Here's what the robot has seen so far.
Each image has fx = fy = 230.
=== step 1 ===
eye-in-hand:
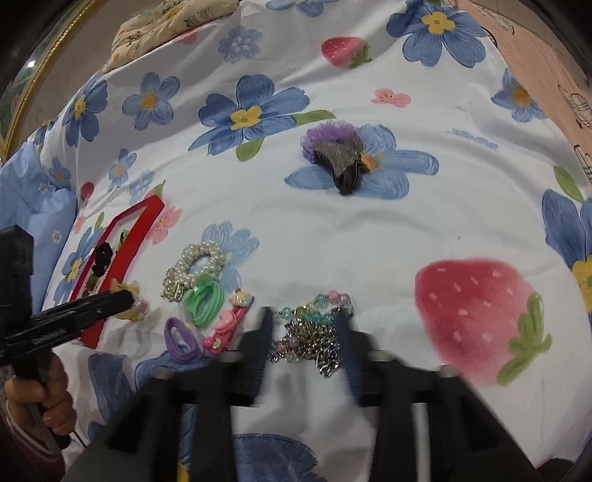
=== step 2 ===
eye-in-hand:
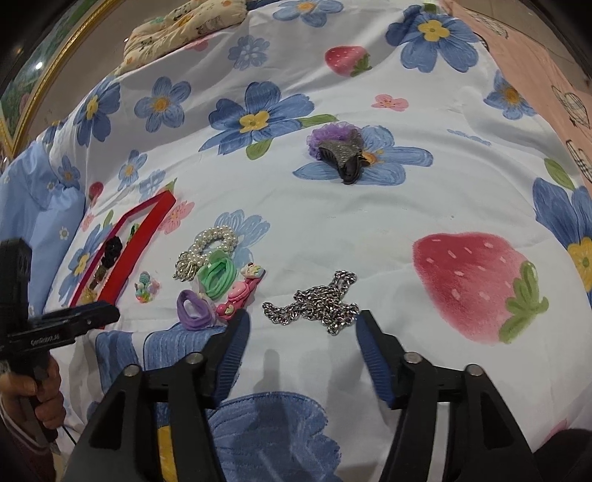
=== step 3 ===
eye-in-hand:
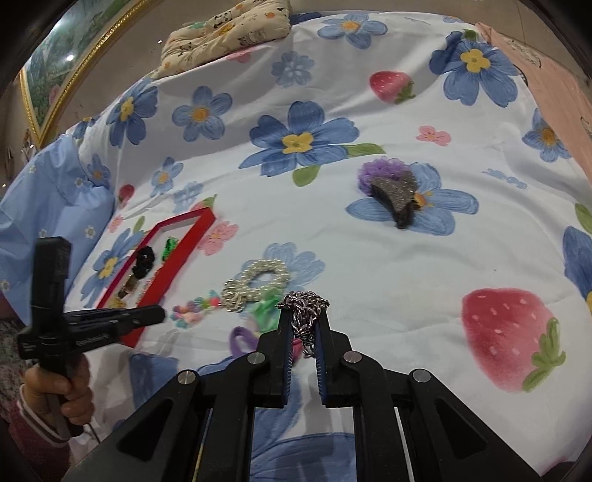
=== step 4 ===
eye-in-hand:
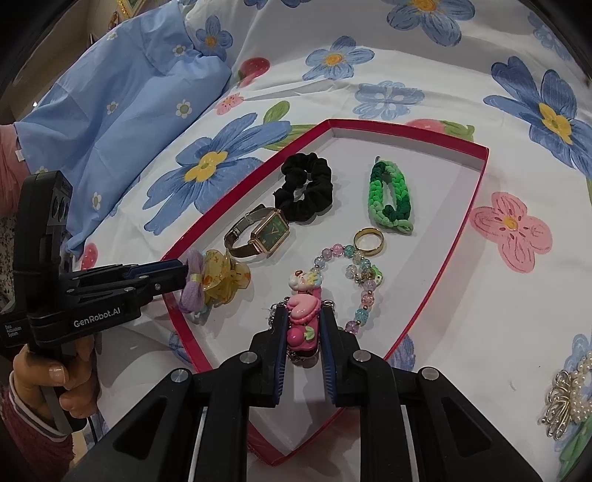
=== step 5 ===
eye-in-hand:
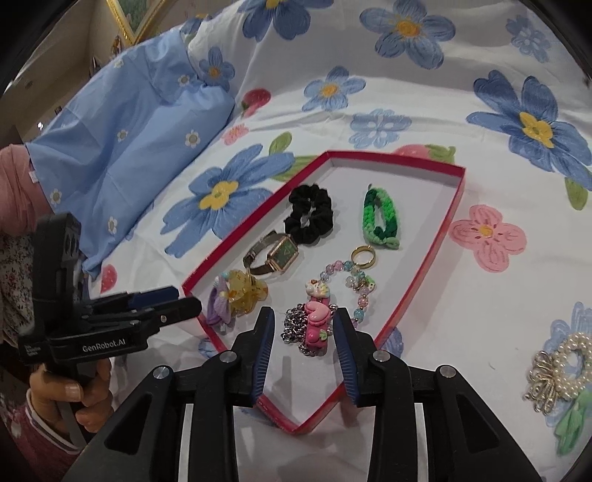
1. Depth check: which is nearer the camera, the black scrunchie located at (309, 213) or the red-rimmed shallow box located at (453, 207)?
the red-rimmed shallow box
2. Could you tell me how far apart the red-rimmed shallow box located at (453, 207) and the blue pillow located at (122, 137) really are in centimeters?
86.5 cm
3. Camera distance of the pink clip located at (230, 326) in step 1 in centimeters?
16.3 cm
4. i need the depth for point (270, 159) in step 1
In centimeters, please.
31.7 cm
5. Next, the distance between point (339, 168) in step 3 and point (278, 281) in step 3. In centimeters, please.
24.3 cm
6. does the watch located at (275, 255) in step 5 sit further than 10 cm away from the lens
yep
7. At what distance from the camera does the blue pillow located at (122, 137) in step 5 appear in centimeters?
50.0 cm
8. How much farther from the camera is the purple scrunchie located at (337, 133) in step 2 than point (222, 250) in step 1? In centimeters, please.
5.7 cm
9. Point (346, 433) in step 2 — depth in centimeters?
9.8 cm
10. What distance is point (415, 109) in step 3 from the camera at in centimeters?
41.0 cm
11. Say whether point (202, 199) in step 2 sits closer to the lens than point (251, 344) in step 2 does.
nope
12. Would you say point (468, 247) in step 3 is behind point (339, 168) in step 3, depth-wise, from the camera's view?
nope
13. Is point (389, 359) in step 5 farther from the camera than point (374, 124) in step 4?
nope
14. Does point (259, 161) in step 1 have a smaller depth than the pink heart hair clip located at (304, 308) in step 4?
nope
